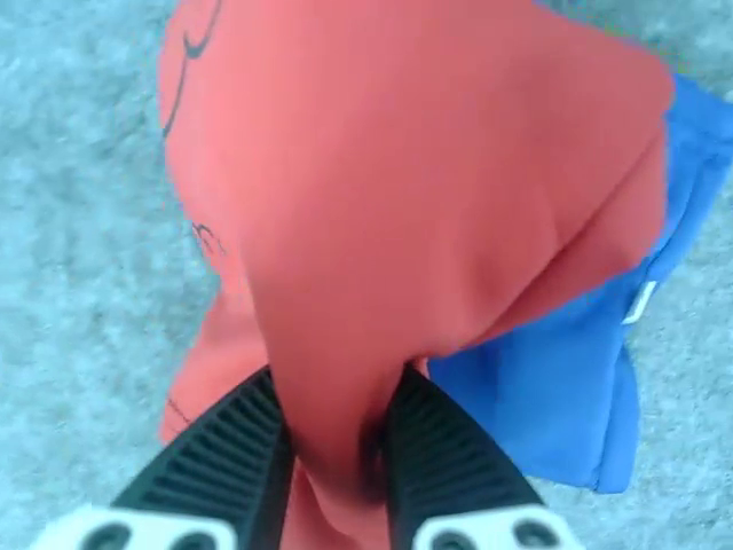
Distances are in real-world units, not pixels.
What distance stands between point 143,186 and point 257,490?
5.87 inches

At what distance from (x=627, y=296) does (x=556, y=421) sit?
0.166 ft

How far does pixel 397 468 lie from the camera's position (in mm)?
91

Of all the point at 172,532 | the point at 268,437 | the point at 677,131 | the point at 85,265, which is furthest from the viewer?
the point at 85,265

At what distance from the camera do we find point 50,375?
214mm

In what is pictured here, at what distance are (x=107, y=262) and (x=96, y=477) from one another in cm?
9.6

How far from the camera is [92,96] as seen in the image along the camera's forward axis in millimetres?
189

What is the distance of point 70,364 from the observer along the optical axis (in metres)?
0.21

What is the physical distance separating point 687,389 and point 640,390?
0.068ft

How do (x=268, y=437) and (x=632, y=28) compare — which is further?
(x=632, y=28)

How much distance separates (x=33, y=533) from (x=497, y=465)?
240mm

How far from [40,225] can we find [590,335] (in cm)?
20.9

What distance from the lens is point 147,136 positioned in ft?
0.63

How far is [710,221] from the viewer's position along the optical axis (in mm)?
208

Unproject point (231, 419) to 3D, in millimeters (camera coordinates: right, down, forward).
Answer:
(-28, 28, 100)

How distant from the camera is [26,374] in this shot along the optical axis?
214 mm

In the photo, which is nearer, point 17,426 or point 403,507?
point 403,507

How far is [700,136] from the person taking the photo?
17.3cm

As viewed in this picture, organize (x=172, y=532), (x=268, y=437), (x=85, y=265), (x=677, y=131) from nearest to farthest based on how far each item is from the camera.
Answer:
(x=172, y=532), (x=268, y=437), (x=677, y=131), (x=85, y=265)

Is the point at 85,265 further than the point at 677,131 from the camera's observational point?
Yes

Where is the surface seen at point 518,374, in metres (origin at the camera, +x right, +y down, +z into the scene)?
(0.049, 0.034, 0.180)

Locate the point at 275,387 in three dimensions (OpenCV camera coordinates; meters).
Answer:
(-0.022, 0.025, 0.113)

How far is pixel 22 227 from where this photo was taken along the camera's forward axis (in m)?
0.20
